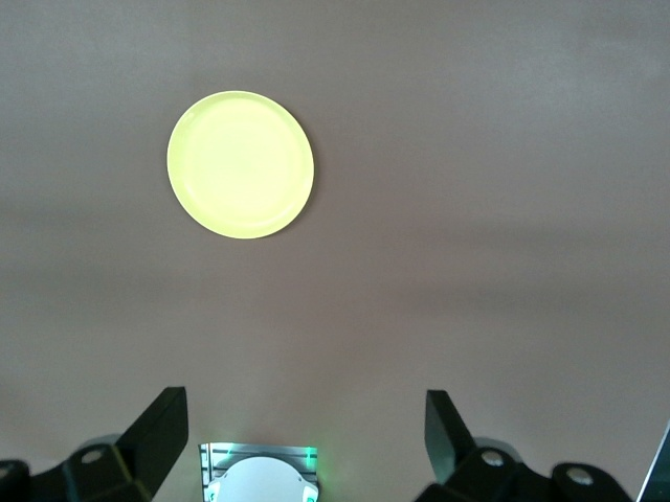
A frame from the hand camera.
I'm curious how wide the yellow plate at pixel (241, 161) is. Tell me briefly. The width of the yellow plate at pixel (241, 161) is 186 mm.
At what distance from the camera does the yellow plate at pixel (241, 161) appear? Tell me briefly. The distance between the lens and the yellow plate at pixel (241, 161) is 524 mm.
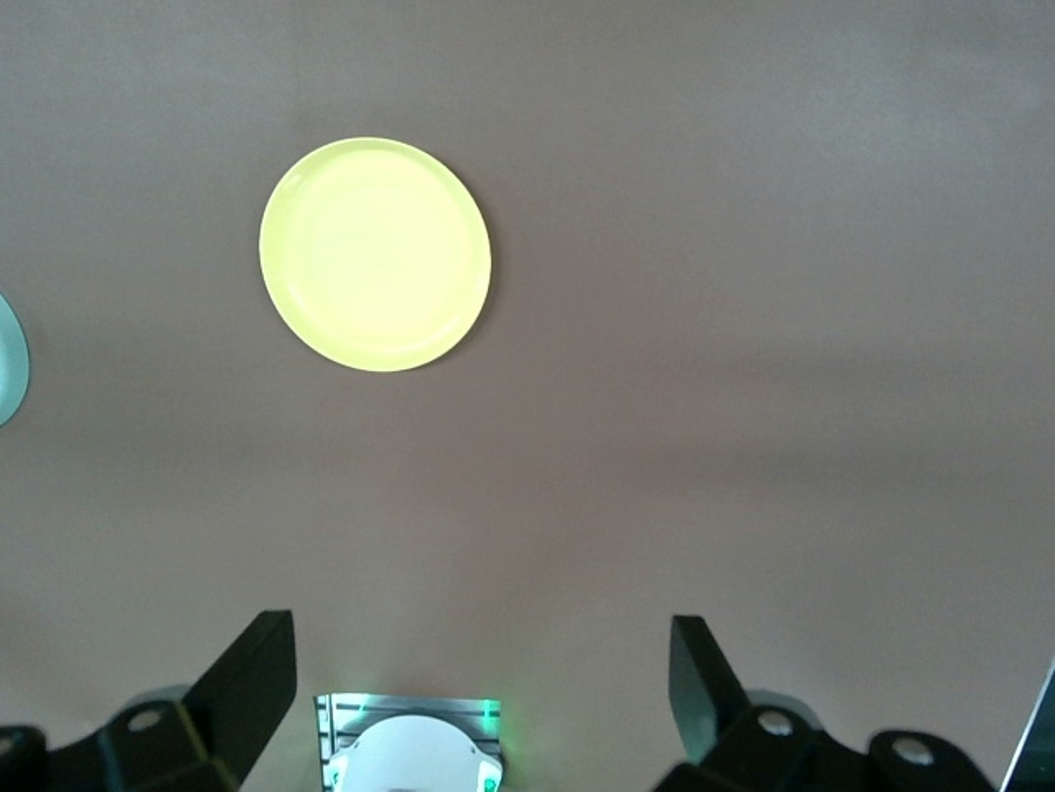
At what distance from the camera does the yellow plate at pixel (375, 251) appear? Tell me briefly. The distance between the lens and the yellow plate at pixel (375, 251) is 524 mm.
